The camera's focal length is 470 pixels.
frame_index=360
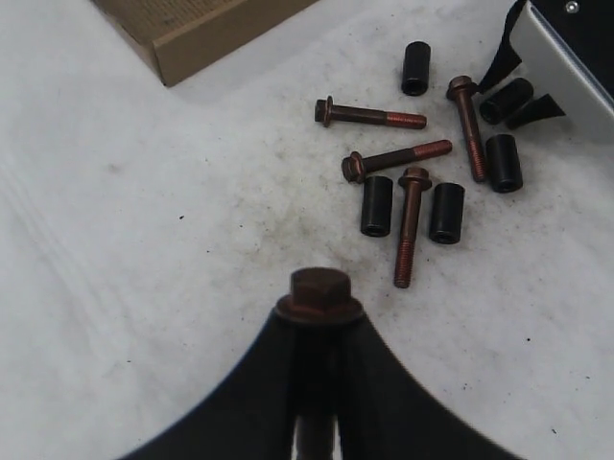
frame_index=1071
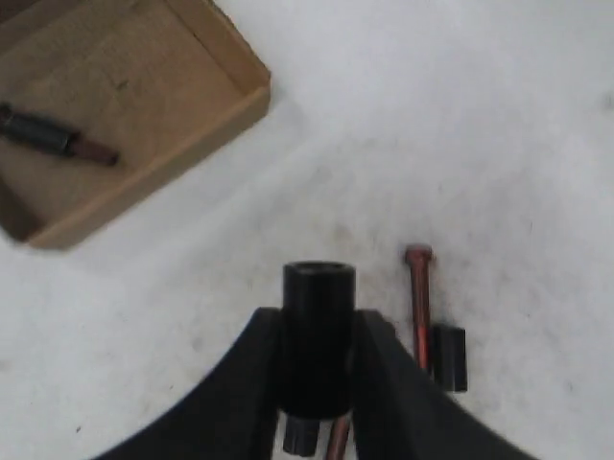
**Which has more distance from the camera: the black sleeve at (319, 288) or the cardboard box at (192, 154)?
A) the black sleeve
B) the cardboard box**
B) the cardboard box

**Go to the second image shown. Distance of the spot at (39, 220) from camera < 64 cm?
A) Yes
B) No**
A) Yes

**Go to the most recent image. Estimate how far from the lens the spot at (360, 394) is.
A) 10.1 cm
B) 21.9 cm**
A) 10.1 cm

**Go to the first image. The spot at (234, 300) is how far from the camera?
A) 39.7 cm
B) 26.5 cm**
B) 26.5 cm

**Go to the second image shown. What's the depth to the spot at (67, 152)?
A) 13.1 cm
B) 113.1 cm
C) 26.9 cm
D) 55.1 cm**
C) 26.9 cm

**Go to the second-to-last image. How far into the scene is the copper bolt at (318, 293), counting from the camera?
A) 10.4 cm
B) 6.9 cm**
A) 10.4 cm

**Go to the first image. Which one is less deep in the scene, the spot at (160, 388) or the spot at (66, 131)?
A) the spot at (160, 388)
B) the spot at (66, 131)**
A) the spot at (160, 388)

